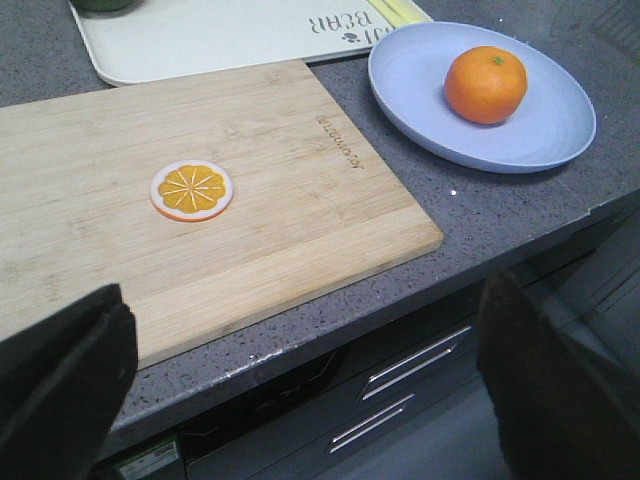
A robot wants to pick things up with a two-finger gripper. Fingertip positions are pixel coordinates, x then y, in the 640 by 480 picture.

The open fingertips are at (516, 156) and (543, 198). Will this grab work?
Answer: Yes

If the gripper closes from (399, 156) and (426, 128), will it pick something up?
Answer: Yes

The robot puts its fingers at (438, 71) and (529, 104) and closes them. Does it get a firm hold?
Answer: Yes

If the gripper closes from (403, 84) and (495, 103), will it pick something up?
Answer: No

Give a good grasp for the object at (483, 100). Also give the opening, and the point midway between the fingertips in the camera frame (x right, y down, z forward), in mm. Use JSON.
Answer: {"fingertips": [[440, 76], [526, 102]], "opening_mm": 84, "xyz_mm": [154, -122, 467]}

